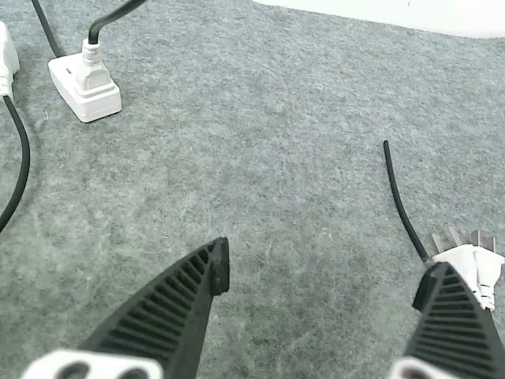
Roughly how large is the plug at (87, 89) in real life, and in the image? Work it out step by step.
Actual span ≈ 4.6 cm
Opposite edges: (73, 55), (100, 118)
Apparent span = √((100 − 73)² + (118 − 55)²) = 69 px
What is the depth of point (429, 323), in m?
0.091
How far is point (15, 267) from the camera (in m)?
0.171
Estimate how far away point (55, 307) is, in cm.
16.4
